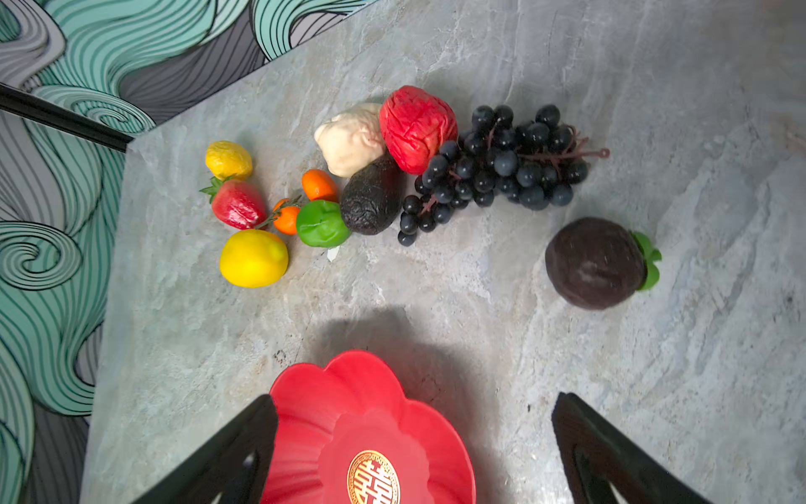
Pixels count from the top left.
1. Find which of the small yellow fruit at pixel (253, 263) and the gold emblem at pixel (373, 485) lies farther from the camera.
The small yellow fruit
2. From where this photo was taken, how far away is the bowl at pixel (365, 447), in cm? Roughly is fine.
About 29 cm
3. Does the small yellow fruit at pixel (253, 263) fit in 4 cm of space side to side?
No
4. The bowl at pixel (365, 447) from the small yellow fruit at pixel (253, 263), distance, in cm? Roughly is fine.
About 22 cm
